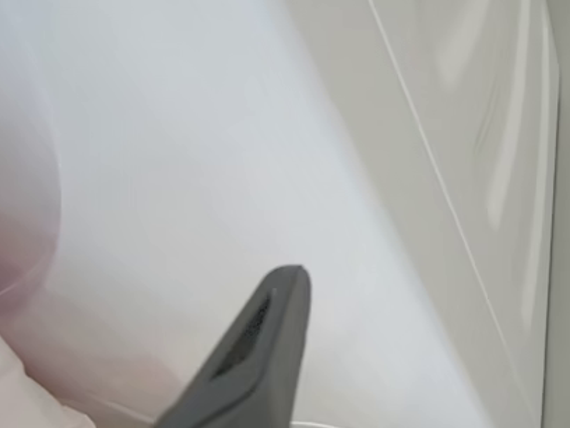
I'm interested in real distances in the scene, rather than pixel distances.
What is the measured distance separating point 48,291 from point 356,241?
162 millimetres

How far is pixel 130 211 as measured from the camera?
0.267 meters

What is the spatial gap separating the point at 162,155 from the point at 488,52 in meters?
0.212

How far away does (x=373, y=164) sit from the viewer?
0.220 m

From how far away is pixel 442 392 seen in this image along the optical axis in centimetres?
31.4

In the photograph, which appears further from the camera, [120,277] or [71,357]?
[71,357]

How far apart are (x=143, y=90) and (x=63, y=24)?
0.090 feet

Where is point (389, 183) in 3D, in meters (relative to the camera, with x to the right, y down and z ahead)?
(0.036, -0.010, 0.230)

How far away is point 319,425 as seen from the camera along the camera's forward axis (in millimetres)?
378

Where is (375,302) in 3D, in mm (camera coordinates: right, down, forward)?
(36, 35, 269)

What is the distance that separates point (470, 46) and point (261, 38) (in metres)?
0.183

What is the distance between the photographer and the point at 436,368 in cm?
29.6

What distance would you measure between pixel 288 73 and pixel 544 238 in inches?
13.85

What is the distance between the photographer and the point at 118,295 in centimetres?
32.2

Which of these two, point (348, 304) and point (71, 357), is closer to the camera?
point (348, 304)

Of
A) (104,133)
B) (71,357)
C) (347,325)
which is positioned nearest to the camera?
(104,133)

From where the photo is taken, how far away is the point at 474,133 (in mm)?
326

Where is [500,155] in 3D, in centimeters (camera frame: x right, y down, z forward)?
(12.3, -3.3, 37.4)

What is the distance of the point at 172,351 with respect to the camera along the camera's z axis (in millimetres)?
354

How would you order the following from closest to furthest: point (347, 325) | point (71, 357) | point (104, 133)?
1. point (104, 133)
2. point (347, 325)
3. point (71, 357)

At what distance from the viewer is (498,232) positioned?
356 mm

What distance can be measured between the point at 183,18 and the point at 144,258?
0.127m

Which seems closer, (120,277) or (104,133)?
(104,133)
